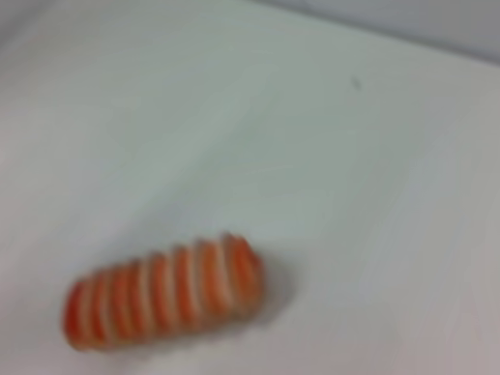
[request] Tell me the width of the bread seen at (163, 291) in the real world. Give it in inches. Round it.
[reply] About 2 inches, judging by the image.
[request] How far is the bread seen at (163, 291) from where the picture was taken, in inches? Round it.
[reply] About 14 inches.
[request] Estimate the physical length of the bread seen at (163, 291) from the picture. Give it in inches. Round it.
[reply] close to 5 inches
